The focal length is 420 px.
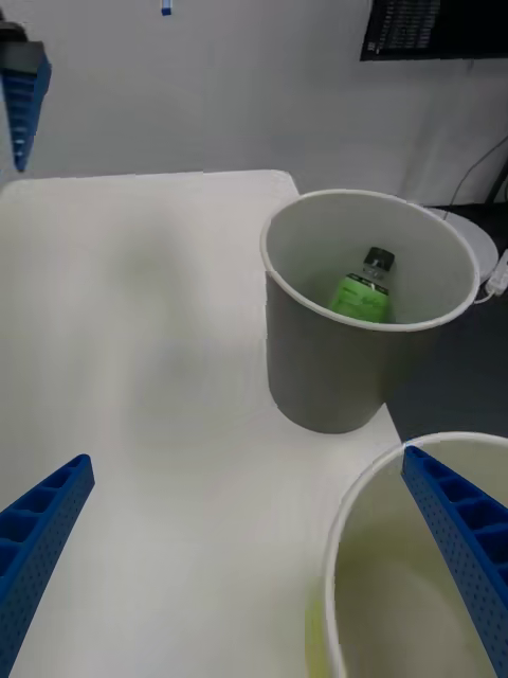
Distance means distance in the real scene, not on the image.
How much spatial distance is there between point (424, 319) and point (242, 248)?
0.382 meters

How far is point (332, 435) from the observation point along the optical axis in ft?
1.713

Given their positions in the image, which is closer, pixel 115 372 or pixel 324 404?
pixel 324 404

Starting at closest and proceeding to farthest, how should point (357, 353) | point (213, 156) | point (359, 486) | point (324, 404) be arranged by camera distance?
point (359, 486), point (357, 353), point (324, 404), point (213, 156)

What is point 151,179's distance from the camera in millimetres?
890

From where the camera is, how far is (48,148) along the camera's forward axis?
159.1 cm

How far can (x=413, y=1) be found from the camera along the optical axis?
1.203 m

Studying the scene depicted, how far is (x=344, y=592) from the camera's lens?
378 millimetres

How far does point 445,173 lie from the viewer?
205.8 cm

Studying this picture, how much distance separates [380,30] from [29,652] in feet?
5.240

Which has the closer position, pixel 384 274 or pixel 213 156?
pixel 384 274

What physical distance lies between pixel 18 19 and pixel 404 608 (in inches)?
70.13

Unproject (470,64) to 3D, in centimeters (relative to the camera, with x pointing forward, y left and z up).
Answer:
(166.4, -89.5, 112.7)

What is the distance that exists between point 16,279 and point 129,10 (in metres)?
1.167

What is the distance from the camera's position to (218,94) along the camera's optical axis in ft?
5.137

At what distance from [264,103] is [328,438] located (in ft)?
5.032

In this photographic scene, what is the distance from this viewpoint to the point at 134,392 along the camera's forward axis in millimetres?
548

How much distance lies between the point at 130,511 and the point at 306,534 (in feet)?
0.629

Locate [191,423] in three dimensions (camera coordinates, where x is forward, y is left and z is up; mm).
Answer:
(524, 73, -101)

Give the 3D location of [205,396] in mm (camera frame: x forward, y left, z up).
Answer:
(551, 58, -72)

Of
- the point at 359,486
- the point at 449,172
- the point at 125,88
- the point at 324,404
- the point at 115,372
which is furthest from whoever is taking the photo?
the point at 449,172

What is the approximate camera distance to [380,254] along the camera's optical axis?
0.474 metres

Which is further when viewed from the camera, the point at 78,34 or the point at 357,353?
the point at 78,34
